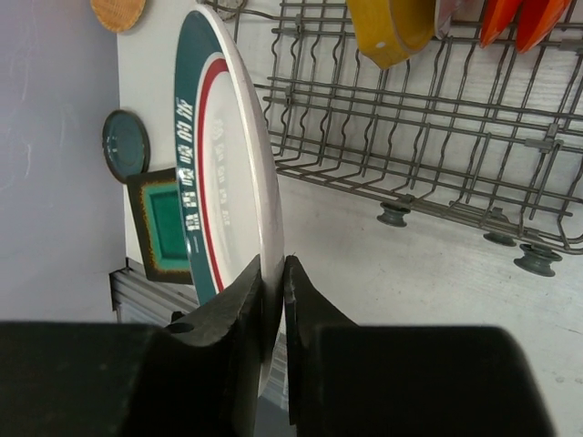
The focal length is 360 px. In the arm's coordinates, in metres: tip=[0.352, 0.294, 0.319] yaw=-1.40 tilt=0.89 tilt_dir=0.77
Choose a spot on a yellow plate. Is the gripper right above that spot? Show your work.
Yellow plate: pixel (393, 29)
Where the gripper would land: (421, 207)
Offset right in the image: about -0.013 m
Offset up in the image: about 0.135 m
Image right, in the arm's axes = (cos(yaw), sin(yaw)) = (cos(-1.40), sin(-1.40)) = (0.170, -0.985)
Image up, in the arm's axes = (-sin(yaw), cos(yaw)) = (0.985, 0.170)
Move = offset right * image right + offset up * image up = -0.013 * (0.170, -0.985) + 0.135 * (0.985, 0.170) = (0.131, 0.036) m
Goal = tip + move = (0.352, 0.294) + (0.131, 0.036) = (0.483, 0.330) m
Distance to move = sqrt(0.131^2 + 0.036^2) = 0.136 m
Lined up (within 0.02 m)? 0.136 >= 0.02, so no
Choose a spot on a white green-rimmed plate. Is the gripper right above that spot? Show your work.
White green-rimmed plate: pixel (225, 167)
Where the gripper would land: (421, 207)
Offset right in the image: about -0.077 m
Offset up in the image: about 0.036 m
Image right, in the arm's axes = (cos(yaw), sin(yaw)) = (cos(-1.40), sin(-1.40)) = (0.170, -0.985)
Image up, in the arm's axes = (-sin(yaw), cos(yaw)) = (0.985, 0.170)
Move = offset right * image right + offset up * image up = -0.077 * (0.170, -0.985) + 0.036 * (0.985, 0.170) = (0.022, 0.082) m
Goal = tip + move = (0.352, 0.294) + (0.022, 0.082) = (0.374, 0.376) m
Distance to move = sqrt(0.022^2 + 0.082^2) = 0.085 m
Lined up (within 0.02 m)? 0.085 >= 0.02, so no
